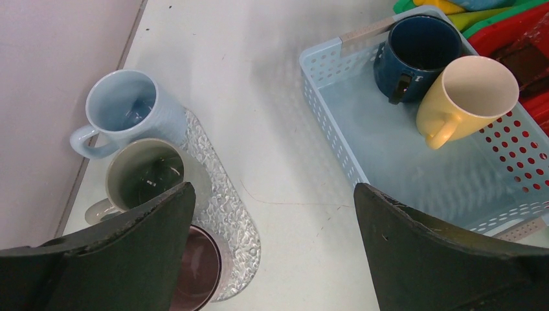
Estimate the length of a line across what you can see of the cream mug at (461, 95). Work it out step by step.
True size ≈ 8.0 cm
Opposite edges: (445, 68), (480, 128)
Size in pixels = √((480 - 445)² + (128 - 68)²) = 69 px
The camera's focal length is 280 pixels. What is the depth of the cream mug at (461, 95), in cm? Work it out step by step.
Distance = focal length · true size / size in pixels = 280 · 8.0 / 69 = 32.5 cm
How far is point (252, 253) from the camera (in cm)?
35.7
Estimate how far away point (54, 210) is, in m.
0.413
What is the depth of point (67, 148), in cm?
42.5
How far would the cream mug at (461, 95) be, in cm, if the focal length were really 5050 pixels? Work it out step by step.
Distance = focal length · true size / size in pixels = 5050 · 8.0 / 69 = 585.5 cm
